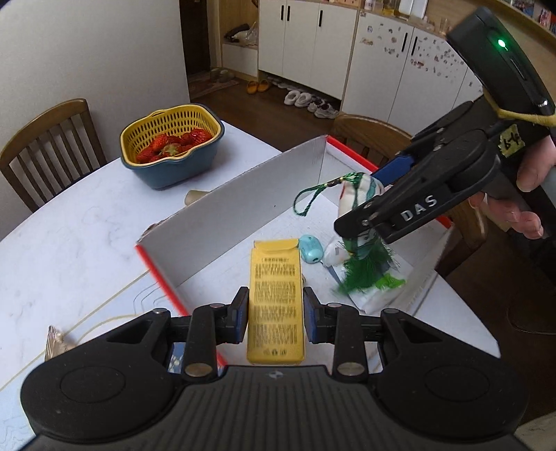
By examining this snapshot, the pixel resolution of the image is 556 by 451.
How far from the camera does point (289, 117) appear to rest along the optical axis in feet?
6.671

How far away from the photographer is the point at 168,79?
103.5cm

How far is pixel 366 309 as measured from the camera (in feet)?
0.958

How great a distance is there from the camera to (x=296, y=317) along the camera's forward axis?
0.425 feet

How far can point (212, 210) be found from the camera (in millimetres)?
282

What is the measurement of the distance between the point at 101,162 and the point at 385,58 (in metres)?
1.855

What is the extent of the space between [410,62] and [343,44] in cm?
54.4

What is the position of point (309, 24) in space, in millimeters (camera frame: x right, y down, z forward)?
(265, -1668, 1599)

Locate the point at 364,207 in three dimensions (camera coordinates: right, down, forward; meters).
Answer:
(0.058, -0.015, 0.165)

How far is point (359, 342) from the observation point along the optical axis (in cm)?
7.2

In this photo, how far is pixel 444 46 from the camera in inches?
41.36

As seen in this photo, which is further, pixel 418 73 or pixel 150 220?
pixel 418 73

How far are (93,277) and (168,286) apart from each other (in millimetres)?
206

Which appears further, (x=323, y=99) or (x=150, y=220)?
(x=323, y=99)

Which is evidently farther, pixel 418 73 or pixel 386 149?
pixel 418 73

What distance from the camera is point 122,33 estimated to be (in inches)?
27.52

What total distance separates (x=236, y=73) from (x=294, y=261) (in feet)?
10.017

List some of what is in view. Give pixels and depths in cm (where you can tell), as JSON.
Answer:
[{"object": "yellow carton", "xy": [275, 295], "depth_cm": 13.7}, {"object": "green tassel", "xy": [365, 274]}]
